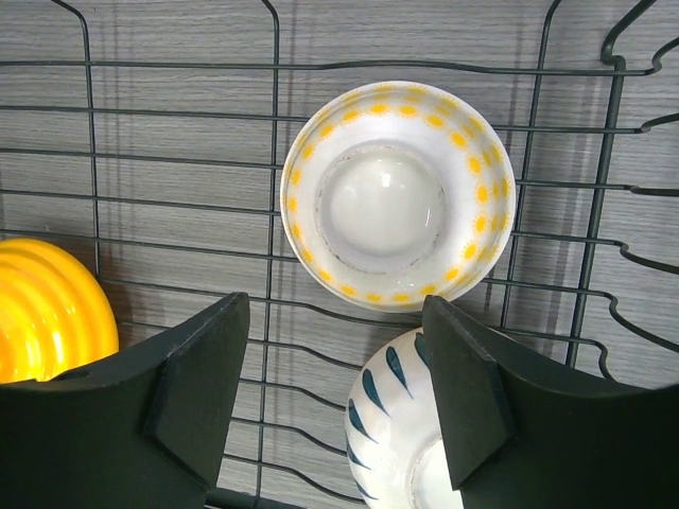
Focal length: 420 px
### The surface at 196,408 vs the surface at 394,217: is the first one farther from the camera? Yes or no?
No

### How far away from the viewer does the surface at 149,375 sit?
7.4 centimeters

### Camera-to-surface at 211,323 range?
10.9 centimeters

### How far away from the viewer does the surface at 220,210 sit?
25.8 centimeters

